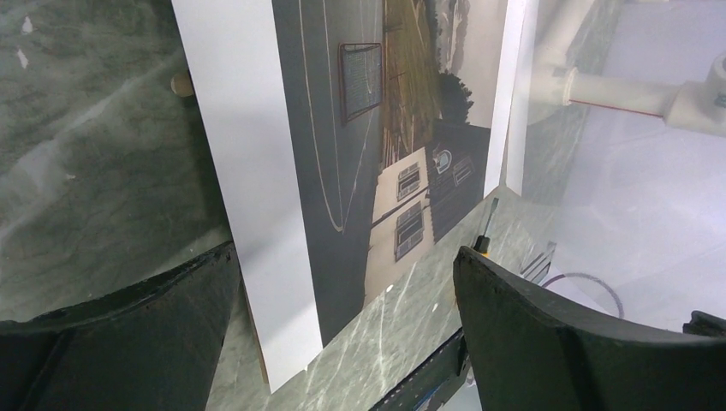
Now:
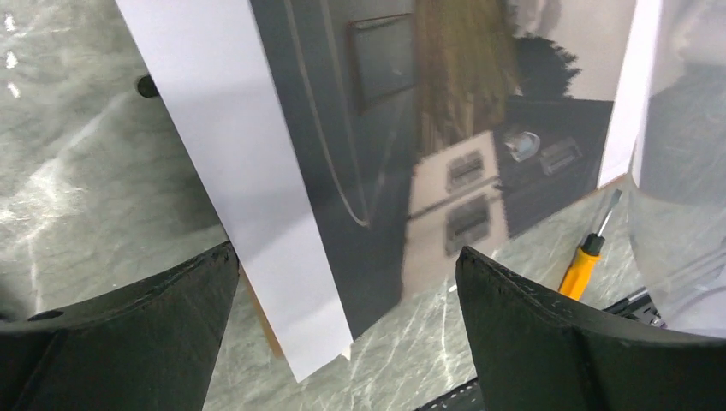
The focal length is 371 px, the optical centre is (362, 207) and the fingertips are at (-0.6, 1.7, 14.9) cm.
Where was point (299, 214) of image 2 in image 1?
[292, 218]
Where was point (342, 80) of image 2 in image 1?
[333, 93]
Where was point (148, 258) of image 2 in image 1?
[132, 262]
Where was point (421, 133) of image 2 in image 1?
[382, 146]
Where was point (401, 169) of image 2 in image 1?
[368, 178]
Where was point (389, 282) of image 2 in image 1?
[355, 287]
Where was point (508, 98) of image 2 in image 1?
[435, 121]
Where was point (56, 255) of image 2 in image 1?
[26, 259]
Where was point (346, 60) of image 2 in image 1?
[337, 76]
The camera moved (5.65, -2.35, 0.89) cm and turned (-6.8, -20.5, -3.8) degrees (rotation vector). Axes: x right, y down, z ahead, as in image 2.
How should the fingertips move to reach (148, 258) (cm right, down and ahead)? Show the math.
Same point in image 1: (132, 262)
Lens distortion: small
Corrected for the turn = (132, 262) rotated by (6.8, 20.5, 3.8) degrees = (288, 204)
Shift in x = 288 - 148 = 140 px
Pixels from centre = 288 - 362 = -74 px
Depth = (focal length × move right - pixels from centre × move ahead) / shift = (371 × 5.65 - (-74) × 0.89) / 140 = (2096.15 - (-65.86)) / 140 = 2162.01 / 140 = 15.4 cm
Right of the camera = (x - centre x) × depth / focal length = (148 - 362) × 15.4 / 371 = -8.9 cm
Down from the camera = (y - centre y) × depth / focal length = (258 - 207) × 15.4 / 371 = 2.1 cm
From the fingertips = (right, down, depth) - fingertips = (-8.9, 2.1, 15.4) - (-0.6, 1.7, 14.9) = (-8.3, 0.4, 0.5) cm
Between the fingers? no
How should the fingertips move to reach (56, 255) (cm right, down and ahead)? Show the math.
Same point in image 1: (26, 259)
Lens distortion: small
Corrected for the turn = (26, 259) rotated by (6.8, 20.5, 3.8) degrees = (215, 194)
Shift in x = 215 - 56 = 159 px
Pixels from centre = 215 - 362 = -147 px
Depth = (focal length × move right - pixels from centre × move ahead) / shift = (371 × 5.65 - (-147) × 0.89) / 159 = (2096.15 - (-130.83)) / 159 = 2226.98 / 159 = 14.0 cm
Right of the camera ≈ -11.7 cm
Down from the camera ≈ 1.8 cm
From the fingertips = (right, down, depth) - fingertips = (-11.7, 1.8, 14.0) - (-0.6, 1.7, 14.9) = (-11.1, 0.1, -0.9) cm
Between the fingers? no
